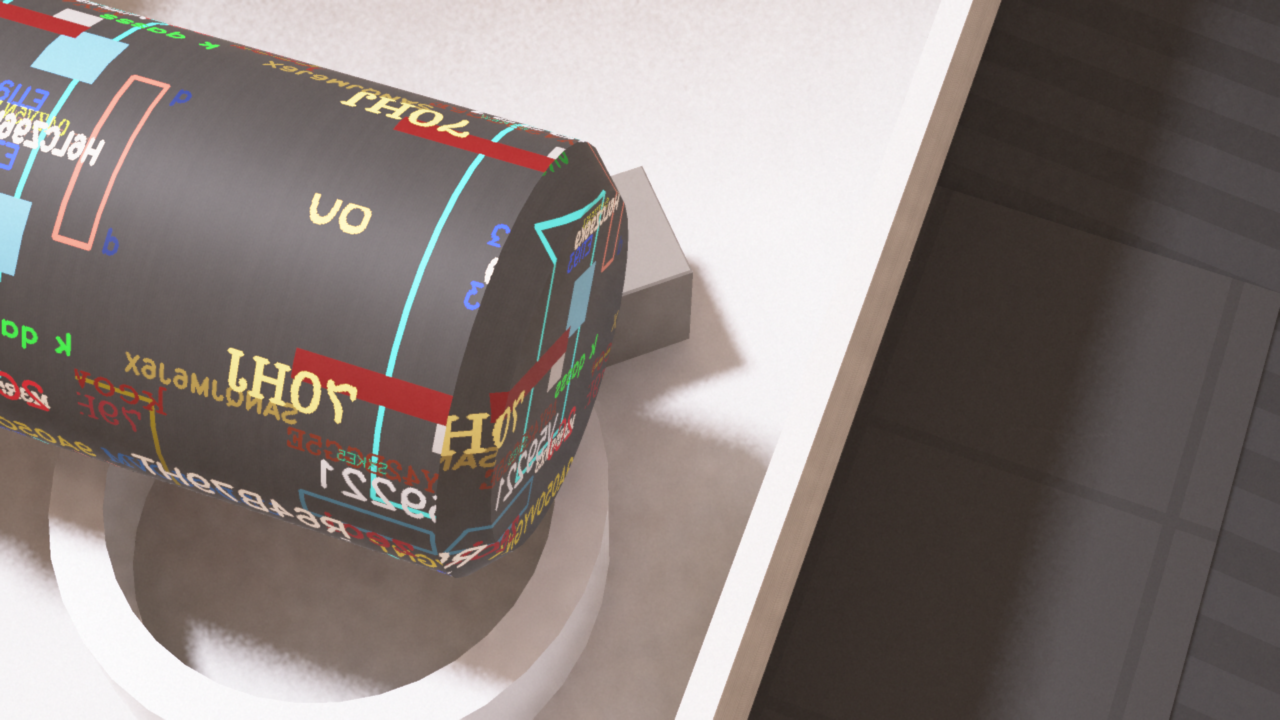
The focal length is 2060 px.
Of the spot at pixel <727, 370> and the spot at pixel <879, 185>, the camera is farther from the spot at pixel <727, 370>.
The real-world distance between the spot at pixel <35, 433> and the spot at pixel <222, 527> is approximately 0.058 metres.
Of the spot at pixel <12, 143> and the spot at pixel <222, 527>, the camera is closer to the spot at pixel <12, 143>.
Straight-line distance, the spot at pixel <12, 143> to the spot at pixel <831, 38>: 0.184 metres.
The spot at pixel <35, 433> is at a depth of 0.319 metres.
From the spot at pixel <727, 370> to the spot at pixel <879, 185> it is 0.075 metres.
